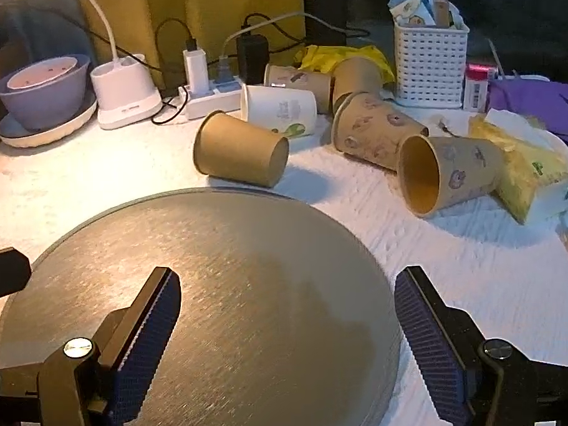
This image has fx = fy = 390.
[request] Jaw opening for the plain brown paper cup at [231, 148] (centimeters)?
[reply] In reality, the plain brown paper cup at [231, 148] is 6 cm wide.
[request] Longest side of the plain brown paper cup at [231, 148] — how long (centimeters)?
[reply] Along its longest axis, the plain brown paper cup at [231, 148] measures 9 cm.
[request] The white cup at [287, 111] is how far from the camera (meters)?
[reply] The white cup at [287, 111] lies at roughly 0.43 m from the camera.
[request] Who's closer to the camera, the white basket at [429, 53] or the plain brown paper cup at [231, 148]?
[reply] In the comparison between the white basket at [429, 53] and the plain brown paper cup at [231, 148], the closer to the camera is the plain brown paper cup.
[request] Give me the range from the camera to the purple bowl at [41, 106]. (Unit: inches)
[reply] The camera is separated from the purple bowl at [41, 106] by 18 in.
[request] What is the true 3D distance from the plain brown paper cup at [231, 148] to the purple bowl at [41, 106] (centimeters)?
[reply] The Euclidean distance from the plain brown paper cup at [231, 148] to the purple bowl at [41, 106] measures 33 cm.
